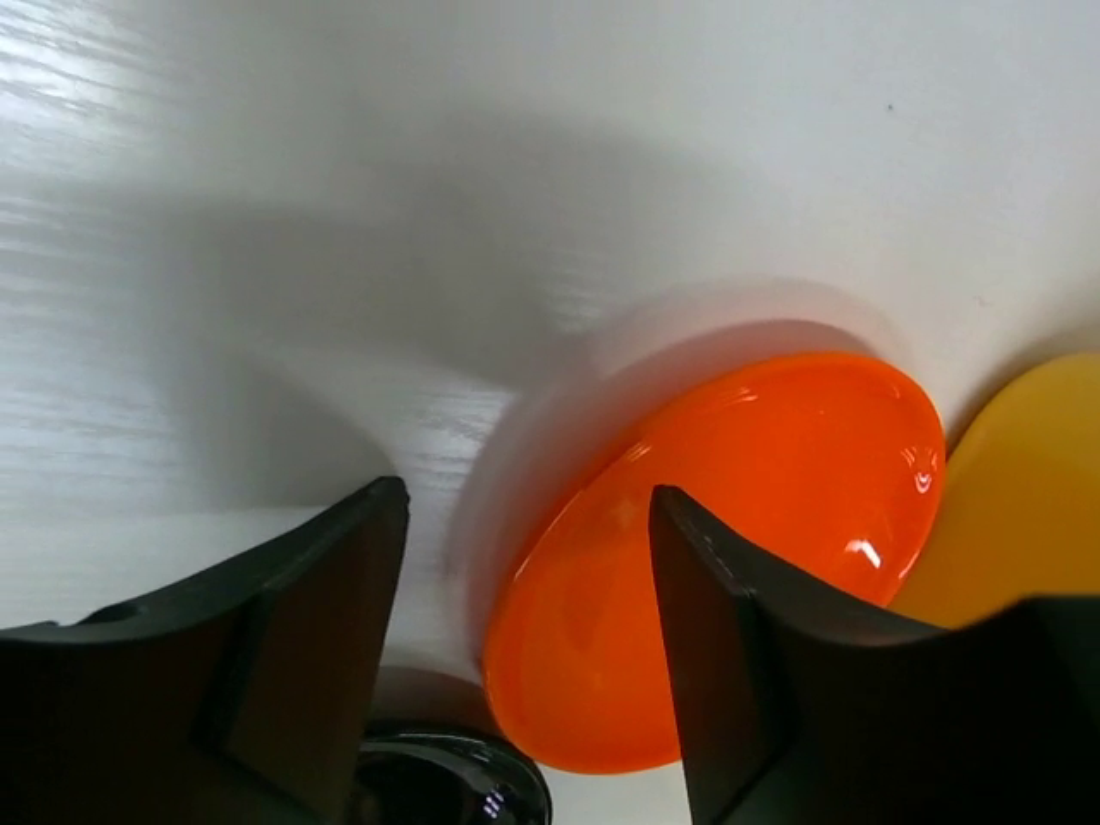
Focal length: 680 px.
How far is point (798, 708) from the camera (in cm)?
6.0
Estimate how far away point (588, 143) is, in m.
0.128
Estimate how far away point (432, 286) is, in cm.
13.0
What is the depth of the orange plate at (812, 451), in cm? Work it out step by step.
Physical span ≈ 14.3 cm
Edge pixels: (493, 711), (921, 394)
Apparent span = √((921 − 493)² + (711 − 394)²) = 533 px
Distance from the camera = focal length × physical span / apparent span = 680 × 14.3 / 533 = 18.2 cm
